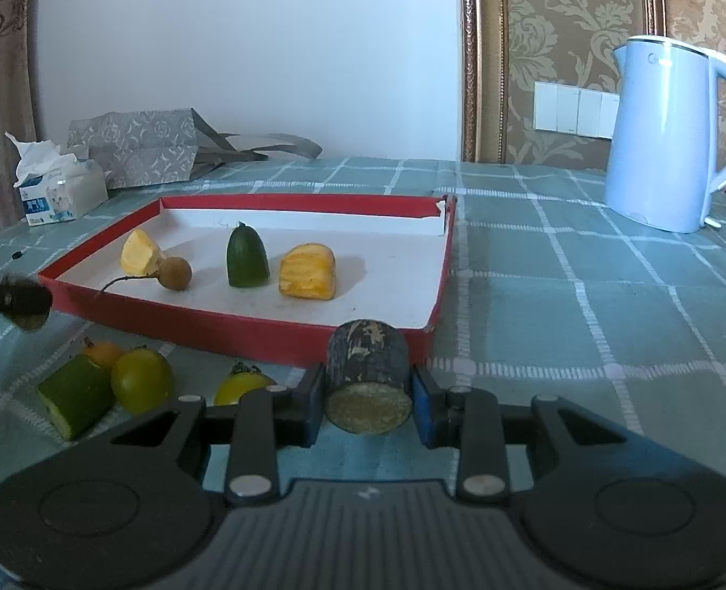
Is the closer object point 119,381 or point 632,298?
point 119,381

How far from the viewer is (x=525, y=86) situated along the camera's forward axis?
59.3 cm

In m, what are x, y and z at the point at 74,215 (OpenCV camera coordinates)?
(-0.434, -0.112, 0.475)

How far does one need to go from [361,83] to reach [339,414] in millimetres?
759

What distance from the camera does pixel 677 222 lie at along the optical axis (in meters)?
0.360

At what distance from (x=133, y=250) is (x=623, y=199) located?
534 mm

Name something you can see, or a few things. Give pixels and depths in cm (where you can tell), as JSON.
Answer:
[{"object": "blue kettle", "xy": [673, 139], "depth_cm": 33.1}, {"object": "small orange fruit", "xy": [104, 353], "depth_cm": 18.8}, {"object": "yellow tomato", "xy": [243, 387]}, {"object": "cucumber chunk", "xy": [78, 395], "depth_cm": 16.1}, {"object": "green-yellow round fruit", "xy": [142, 379], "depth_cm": 17.1}]

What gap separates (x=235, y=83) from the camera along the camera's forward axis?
2.499ft

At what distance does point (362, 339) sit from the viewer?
138 mm

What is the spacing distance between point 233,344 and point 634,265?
0.335 meters

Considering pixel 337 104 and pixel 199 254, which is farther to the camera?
pixel 337 104

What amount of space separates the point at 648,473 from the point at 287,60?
0.873 m

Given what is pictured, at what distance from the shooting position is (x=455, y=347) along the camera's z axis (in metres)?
0.226

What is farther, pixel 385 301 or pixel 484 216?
pixel 484 216

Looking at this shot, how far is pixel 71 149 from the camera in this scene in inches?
19.41

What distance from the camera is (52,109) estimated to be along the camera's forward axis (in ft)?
2.778

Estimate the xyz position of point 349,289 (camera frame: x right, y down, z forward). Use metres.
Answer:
(-0.010, -0.004, 0.282)

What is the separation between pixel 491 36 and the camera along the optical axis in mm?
552
